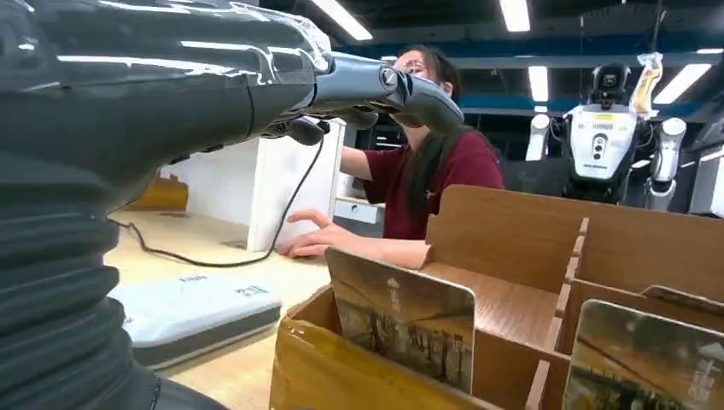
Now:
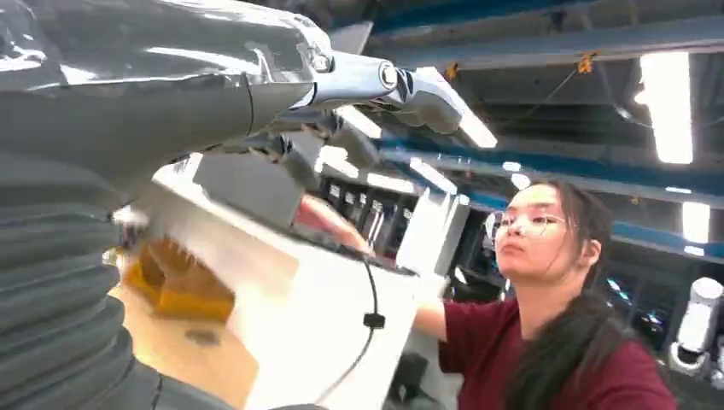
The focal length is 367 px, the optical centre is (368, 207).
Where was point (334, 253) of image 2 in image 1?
hidden
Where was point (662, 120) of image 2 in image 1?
out of view
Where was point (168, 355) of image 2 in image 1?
[164, 224]
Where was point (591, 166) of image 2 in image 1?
[456, 46]
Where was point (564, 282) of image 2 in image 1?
hidden
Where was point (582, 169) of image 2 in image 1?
[450, 51]
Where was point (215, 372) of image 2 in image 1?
[207, 228]
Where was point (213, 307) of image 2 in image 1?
[176, 198]
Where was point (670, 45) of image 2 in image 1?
out of view
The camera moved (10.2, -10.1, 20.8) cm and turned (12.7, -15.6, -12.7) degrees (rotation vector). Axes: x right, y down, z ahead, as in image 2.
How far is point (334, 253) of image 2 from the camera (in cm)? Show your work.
Match in image 1: hidden, so can't triangulate
Depth ≈ 40.2 cm
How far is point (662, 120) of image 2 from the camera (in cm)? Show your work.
Match in image 1: out of view, so can't triangulate
Depth ≈ 227.3 cm
